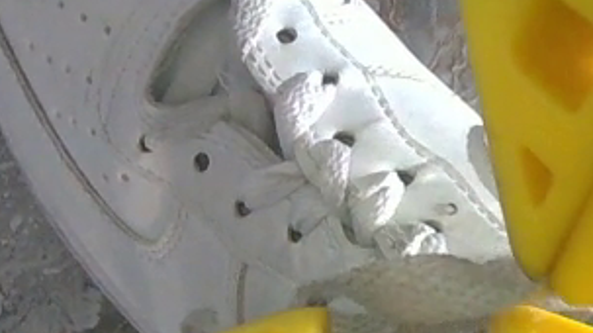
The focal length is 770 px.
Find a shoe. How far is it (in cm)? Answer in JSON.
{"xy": [226, 134], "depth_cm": 15.0}
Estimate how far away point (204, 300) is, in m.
0.16
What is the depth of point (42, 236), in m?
0.21
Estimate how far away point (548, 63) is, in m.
0.08
